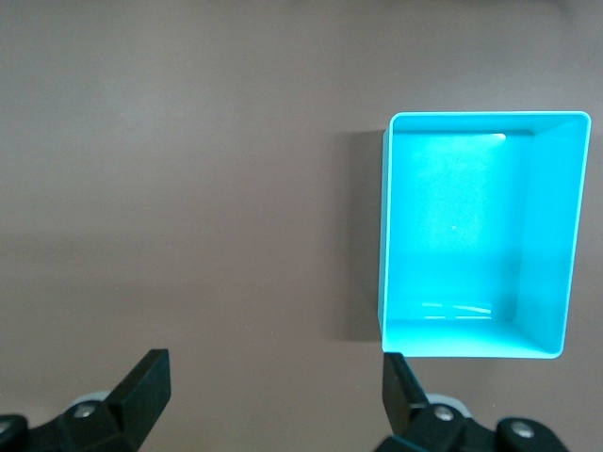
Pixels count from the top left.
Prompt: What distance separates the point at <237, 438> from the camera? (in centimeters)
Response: 63.4

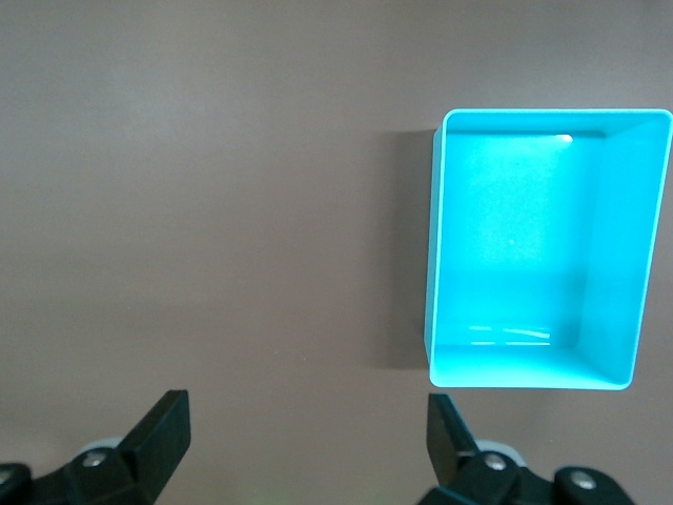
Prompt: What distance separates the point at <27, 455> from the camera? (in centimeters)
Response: 64.4

